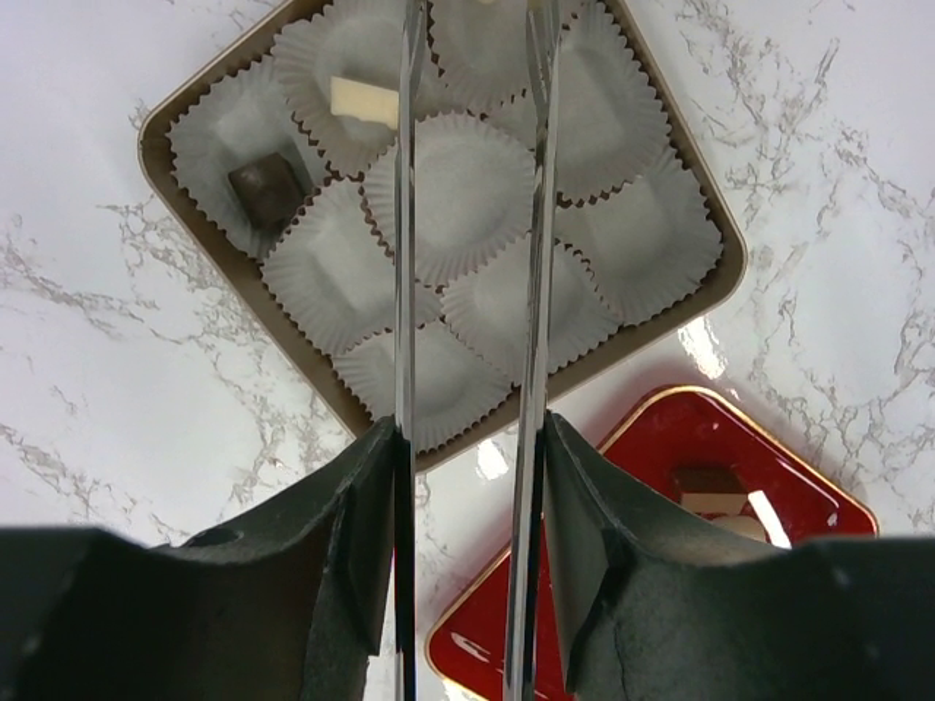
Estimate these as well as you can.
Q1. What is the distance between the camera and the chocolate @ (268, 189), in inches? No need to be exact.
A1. Close to 10 in.

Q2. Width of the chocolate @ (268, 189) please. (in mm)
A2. roughly 29 mm

